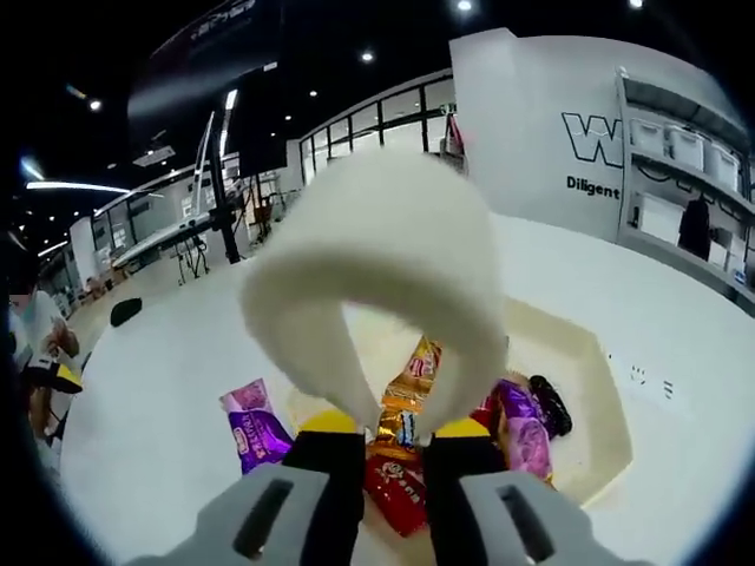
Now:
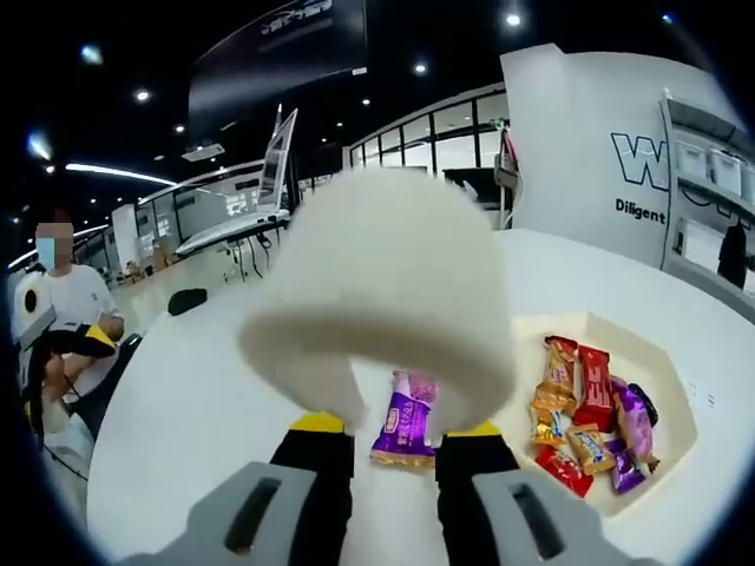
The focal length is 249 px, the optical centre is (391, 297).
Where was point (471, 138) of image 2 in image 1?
[418, 124]
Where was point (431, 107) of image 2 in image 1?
[379, 96]
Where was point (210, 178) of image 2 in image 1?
[162, 182]
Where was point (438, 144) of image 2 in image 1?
[386, 132]
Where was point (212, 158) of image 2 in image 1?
[163, 161]
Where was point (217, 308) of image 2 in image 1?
[149, 315]
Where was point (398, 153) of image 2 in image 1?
[346, 144]
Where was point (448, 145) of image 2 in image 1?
[396, 133]
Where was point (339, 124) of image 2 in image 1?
[287, 117]
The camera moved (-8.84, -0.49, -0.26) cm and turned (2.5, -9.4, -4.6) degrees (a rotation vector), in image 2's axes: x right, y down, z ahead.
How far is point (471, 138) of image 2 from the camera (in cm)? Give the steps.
Match in image 1: (418, 124)
Lens distortion: too large to triangulate
Depth ~ 293.3 cm
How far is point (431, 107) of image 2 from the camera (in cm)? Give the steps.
Match in image 1: (379, 96)
Lens distortion: too large to triangulate
Depth ~ 318.3 cm
